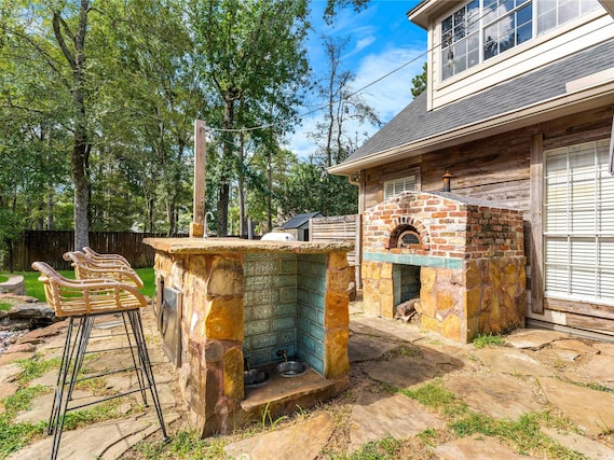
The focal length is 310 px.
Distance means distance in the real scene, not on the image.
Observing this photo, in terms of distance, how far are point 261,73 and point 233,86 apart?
1.35 metres

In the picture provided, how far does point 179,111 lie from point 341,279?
13.8 metres

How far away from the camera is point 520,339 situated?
383cm

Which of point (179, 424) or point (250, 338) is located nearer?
point (179, 424)

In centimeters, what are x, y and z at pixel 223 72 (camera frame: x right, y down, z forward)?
(-307, -587, 1178)

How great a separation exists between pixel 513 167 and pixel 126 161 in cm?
1685

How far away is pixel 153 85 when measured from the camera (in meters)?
11.7

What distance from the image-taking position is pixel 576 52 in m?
4.61

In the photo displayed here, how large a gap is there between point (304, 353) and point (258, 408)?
79 cm

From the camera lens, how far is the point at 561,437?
6.54ft

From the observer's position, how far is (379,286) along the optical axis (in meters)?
4.98

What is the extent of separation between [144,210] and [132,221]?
1.03 metres

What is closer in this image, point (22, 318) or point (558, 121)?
point (558, 121)

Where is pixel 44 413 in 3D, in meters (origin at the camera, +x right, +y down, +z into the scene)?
(-1.97, 1.38, 2.44)

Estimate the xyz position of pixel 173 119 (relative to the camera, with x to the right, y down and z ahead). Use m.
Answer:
(-5.60, -4.68, 13.39)

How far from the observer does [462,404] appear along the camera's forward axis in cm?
242

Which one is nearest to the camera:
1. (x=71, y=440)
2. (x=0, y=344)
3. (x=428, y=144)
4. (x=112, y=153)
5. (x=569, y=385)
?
(x=71, y=440)

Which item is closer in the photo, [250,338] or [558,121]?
[250,338]

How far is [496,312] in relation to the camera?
404 cm

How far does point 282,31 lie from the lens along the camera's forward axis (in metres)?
12.1

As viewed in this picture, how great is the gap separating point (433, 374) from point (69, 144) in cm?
1107

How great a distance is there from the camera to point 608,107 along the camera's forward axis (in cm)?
367

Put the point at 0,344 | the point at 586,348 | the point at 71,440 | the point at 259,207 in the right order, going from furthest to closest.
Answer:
the point at 259,207, the point at 0,344, the point at 586,348, the point at 71,440
